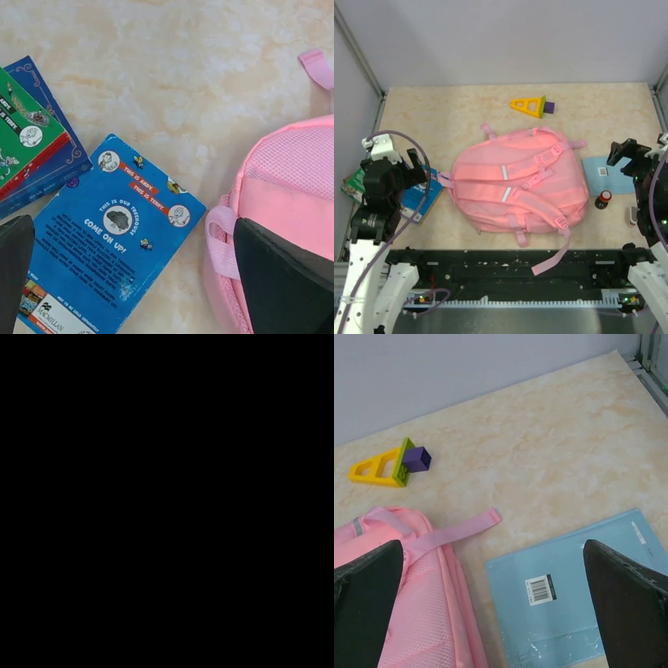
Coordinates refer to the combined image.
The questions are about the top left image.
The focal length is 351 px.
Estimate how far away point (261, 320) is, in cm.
11.6
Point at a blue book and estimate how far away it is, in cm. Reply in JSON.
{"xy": [105, 246], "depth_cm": 34.1}
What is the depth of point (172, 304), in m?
0.35
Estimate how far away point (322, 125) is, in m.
0.37
